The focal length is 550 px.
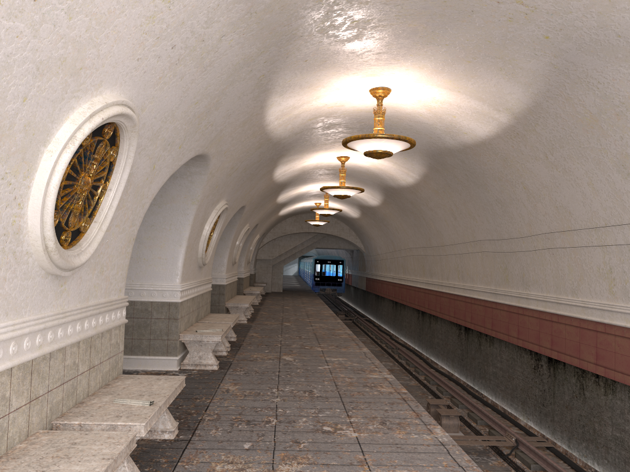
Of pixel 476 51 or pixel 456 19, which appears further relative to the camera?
pixel 476 51

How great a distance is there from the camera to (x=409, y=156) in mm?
10842

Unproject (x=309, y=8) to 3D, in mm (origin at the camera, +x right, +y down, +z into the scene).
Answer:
(-49, -1926, 4610)

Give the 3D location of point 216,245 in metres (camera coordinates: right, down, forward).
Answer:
(-2.01, 0.19, 11.09)

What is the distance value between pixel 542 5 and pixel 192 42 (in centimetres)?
300

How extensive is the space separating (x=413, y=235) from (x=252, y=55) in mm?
11852

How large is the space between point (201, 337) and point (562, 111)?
557 centimetres

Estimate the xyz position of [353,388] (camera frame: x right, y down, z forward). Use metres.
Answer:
(0.50, 1.97, 7.04)

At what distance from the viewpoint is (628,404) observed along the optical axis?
657 cm

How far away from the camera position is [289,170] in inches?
493

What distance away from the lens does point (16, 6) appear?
2.22 metres

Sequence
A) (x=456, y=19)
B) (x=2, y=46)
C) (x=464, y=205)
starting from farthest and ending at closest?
(x=464, y=205), (x=456, y=19), (x=2, y=46)

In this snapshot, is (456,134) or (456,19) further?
(456,134)

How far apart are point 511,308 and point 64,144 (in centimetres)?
857

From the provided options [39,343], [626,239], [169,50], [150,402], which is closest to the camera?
[39,343]

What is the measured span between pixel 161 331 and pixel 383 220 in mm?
11958

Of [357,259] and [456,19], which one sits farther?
[357,259]

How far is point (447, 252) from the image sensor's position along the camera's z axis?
13.4 meters

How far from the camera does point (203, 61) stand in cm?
434

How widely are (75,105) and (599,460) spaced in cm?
743

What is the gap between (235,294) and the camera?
16.7 m

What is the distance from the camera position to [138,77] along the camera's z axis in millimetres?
3607

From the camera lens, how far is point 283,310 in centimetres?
1812
